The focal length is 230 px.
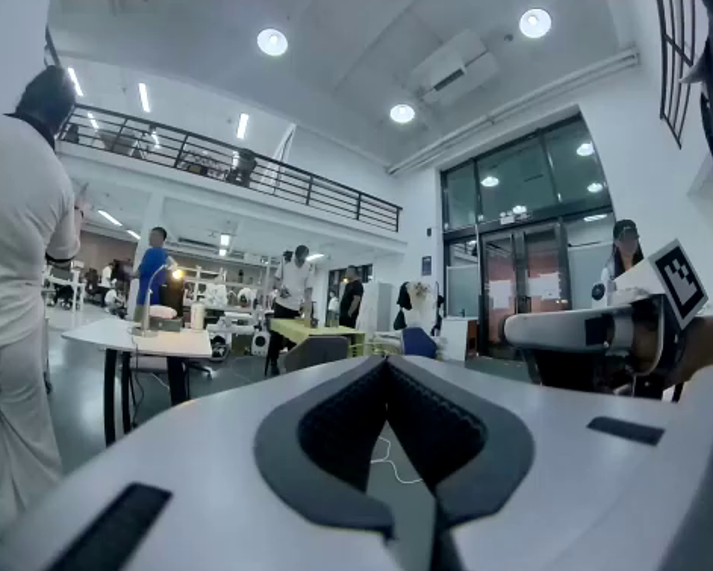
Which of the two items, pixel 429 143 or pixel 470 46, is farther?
pixel 429 143

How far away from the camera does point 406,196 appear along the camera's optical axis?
18.926 ft

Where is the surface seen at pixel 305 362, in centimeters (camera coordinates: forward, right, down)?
(142.3, -32.0, 48.1)

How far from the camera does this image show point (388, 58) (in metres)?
3.184

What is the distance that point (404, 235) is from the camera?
570.4cm

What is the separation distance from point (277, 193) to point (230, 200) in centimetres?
110.6

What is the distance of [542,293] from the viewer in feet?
10.476

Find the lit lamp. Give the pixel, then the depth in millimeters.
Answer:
(176, 274), 1143 millimeters

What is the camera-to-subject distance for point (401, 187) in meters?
5.919

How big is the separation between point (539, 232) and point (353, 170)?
4.369 meters

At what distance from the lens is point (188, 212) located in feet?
12.531

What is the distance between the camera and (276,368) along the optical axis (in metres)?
3.004

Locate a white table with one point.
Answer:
(124, 338)

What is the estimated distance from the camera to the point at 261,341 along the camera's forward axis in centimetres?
363.1

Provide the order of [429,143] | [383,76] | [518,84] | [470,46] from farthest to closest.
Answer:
[429,143] → [383,76] → [518,84] → [470,46]

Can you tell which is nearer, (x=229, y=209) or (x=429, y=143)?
(x=229, y=209)

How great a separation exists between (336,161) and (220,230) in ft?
10.729

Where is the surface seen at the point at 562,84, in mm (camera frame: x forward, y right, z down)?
(2078, 3526, -3380)

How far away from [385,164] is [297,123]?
2.557 metres
